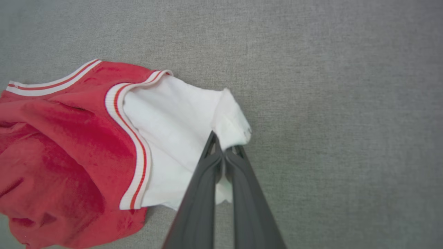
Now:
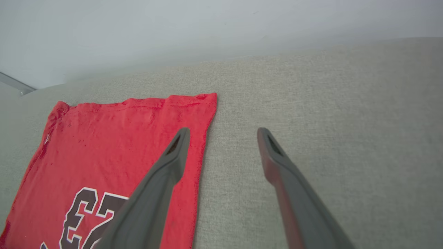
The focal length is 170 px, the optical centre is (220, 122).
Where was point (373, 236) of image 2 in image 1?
[340, 32]
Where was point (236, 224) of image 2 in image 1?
[209, 40]
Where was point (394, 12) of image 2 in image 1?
out of view
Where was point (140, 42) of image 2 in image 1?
out of view
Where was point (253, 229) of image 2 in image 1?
[226, 40]
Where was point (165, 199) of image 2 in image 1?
on the gripper
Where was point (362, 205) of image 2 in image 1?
[331, 10]
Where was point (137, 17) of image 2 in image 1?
out of view
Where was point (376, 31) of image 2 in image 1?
out of view
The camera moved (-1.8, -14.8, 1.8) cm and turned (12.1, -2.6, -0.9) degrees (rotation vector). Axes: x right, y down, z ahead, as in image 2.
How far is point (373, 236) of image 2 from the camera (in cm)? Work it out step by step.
Match in image 1: (340, 32)
Lens distortion: too large to triangulate
Depth ≈ 14.0 cm
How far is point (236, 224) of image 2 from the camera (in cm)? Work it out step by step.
Match in image 1: (209, 40)
Lens distortion: small
With the camera's turn undone = (209, 40) rotated by (-12.1, 2.6, 0.9) degrees = (218, 81)
Shift in y = 81 - 224 = -143 px
Pixels from centre = 81 - 122 = -41 px
Depth = (focal length × move down - pixels from centre × move ahead) / shift = (170 × (-14.8) - (-41) × 1.8) / (-143) = (-2516 - (-73.8)) / (-143) = -2442.2 / (-143) = 17.1 cm
